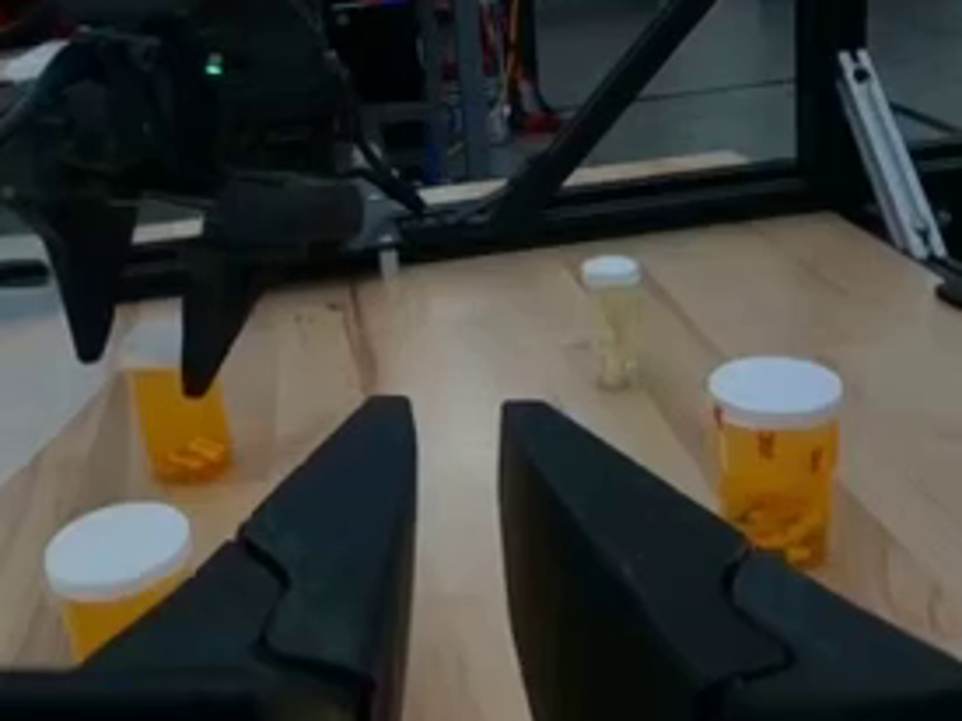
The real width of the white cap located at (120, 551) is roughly 5cm.
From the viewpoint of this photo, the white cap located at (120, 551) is 35cm away.
